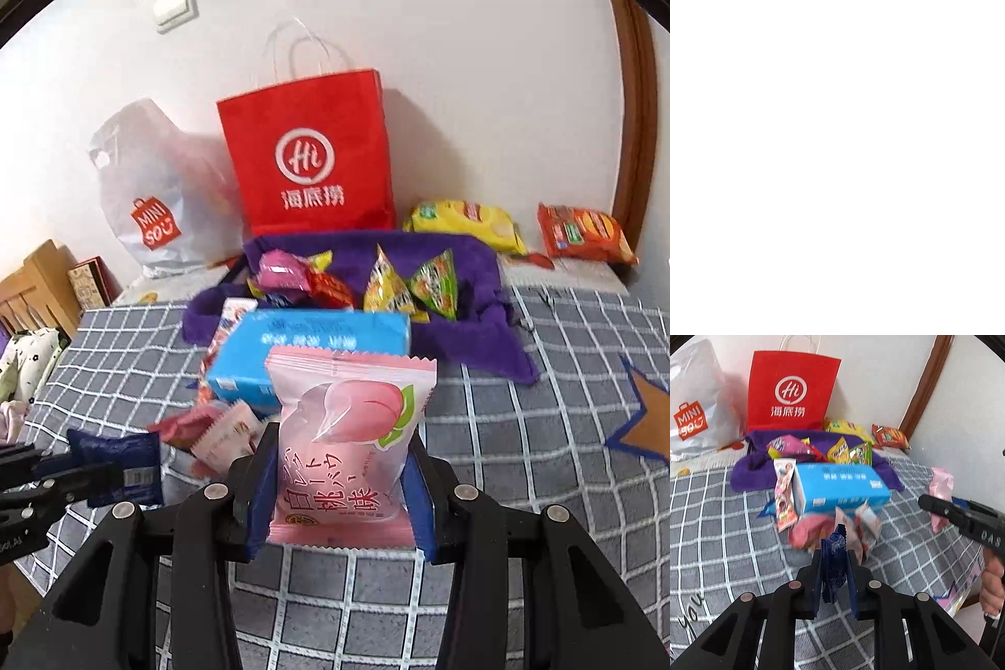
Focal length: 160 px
Say the depth of the spot at pixel 756,413.
A. 94 cm
B. 20 cm
C. 34 cm
D. 56 cm
C
Work out how far the grey checked bedspread located at 707,528 is from the camera's viewpoint.
A. 18 cm
B. 31 cm
C. 11 cm
A
Tell me the distance from the camera to the blue tissue box located at 838,487.
A. 14 cm
B. 24 cm
B
Tell me which of the spot at pixel 907,540 and the dark blue snack packet located at 833,567 is more distant from the lens.
A. the spot at pixel 907,540
B. the dark blue snack packet located at 833,567
A
